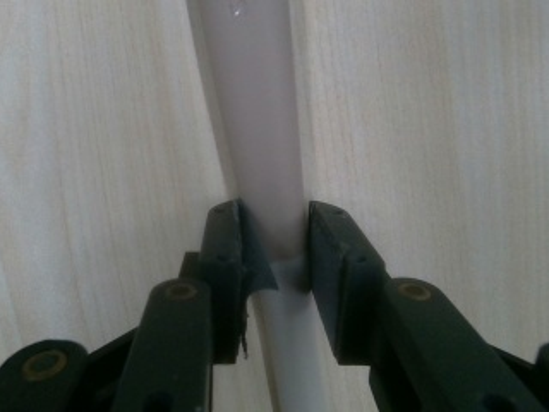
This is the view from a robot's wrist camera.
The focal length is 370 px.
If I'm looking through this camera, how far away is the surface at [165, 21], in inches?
4.2 in
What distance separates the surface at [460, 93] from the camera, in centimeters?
11.9 cm
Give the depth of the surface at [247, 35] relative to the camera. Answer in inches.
3.3 in
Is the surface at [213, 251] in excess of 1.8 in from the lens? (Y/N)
Y
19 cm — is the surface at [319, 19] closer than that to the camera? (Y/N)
Y
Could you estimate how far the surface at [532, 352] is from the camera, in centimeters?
13.6 cm
